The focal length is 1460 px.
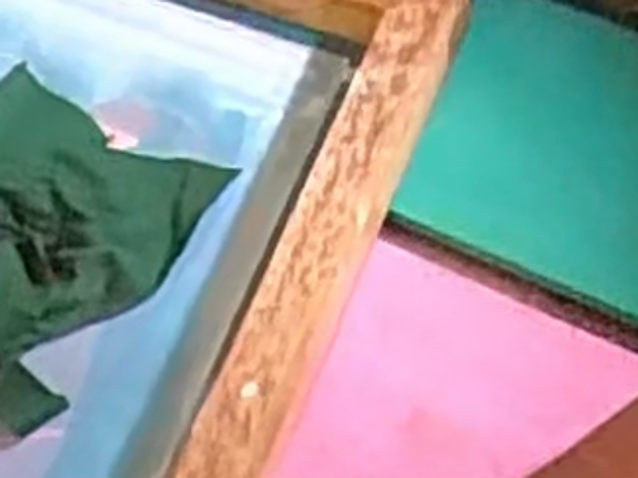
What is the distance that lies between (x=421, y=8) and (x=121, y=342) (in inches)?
8.47

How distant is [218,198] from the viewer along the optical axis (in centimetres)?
69.8

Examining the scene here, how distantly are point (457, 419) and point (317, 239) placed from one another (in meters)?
0.102

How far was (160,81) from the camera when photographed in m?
0.738

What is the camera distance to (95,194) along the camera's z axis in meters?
0.692

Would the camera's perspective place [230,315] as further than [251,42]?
No

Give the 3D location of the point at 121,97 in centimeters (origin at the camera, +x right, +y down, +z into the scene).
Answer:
(-9.9, -7.1, 73.0)

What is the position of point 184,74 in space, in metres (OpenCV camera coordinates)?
(-0.068, -0.083, 0.740)

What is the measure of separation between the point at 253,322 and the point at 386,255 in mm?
86

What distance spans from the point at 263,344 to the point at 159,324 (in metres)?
0.065

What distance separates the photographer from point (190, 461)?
609mm

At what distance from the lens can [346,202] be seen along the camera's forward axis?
2.176ft

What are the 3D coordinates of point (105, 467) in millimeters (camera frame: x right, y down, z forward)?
(-95, 102, 646)

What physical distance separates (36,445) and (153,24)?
23.2 cm

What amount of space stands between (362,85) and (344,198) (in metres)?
0.061

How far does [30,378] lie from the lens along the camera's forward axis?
0.660 meters

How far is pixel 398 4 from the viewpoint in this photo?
0.710m

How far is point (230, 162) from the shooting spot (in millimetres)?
714

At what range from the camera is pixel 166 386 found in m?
0.661

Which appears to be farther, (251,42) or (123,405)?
(251,42)
